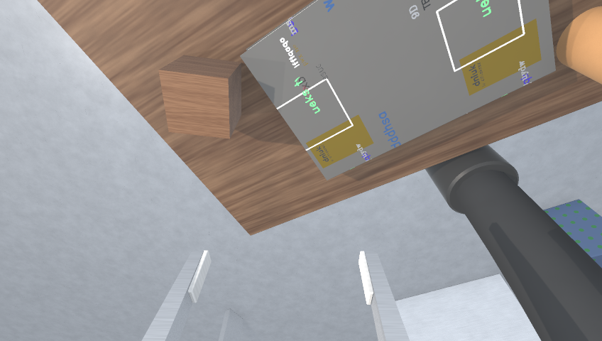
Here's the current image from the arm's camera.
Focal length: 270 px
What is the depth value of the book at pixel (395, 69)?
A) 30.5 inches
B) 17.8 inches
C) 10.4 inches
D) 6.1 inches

C

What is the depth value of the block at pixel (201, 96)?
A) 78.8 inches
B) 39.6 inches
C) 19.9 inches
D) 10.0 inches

D

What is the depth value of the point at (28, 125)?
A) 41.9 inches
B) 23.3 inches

A

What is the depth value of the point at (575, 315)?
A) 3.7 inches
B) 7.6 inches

B

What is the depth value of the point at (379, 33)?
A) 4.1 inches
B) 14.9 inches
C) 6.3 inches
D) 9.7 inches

D

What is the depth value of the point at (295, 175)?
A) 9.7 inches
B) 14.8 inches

B

